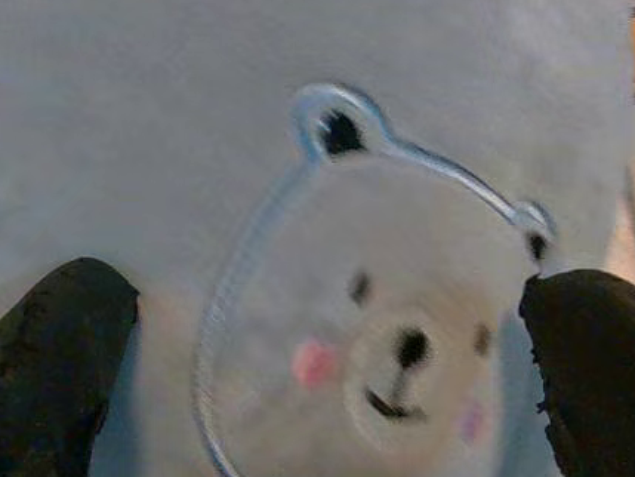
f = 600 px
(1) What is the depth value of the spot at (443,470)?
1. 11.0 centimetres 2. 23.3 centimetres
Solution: 1
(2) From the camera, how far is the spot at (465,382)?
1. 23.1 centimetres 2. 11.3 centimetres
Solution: 2
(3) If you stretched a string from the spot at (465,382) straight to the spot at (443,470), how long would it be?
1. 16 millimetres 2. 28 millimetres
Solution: 1
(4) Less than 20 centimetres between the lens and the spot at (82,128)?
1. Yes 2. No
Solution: 1
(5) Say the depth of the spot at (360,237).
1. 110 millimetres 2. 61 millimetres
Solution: 1
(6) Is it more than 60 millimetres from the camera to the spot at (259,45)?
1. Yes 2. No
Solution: 1
